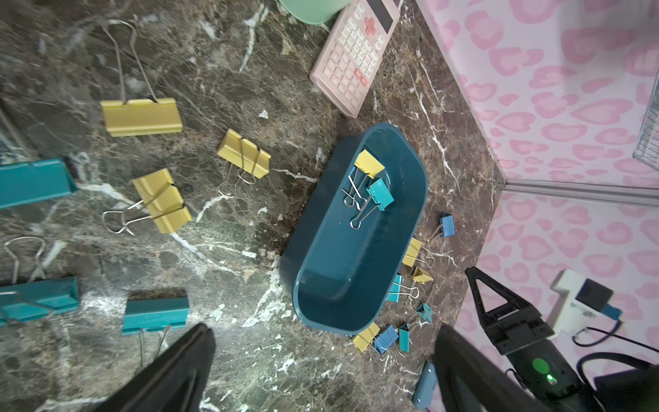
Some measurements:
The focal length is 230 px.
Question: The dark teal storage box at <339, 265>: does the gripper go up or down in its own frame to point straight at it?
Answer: down

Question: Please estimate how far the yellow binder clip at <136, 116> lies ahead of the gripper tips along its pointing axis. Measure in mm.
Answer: 134 mm

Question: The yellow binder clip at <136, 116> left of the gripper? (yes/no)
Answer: yes

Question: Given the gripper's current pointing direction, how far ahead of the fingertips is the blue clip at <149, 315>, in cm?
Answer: 8.2 cm

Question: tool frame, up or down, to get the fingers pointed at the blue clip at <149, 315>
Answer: down

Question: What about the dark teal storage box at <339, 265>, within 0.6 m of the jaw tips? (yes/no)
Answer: yes

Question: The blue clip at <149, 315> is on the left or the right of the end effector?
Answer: left

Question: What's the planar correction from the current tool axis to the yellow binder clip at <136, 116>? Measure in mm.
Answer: left 150 mm, up 64 mm

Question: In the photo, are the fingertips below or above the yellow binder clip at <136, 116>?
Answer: below

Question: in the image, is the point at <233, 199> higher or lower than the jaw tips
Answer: higher

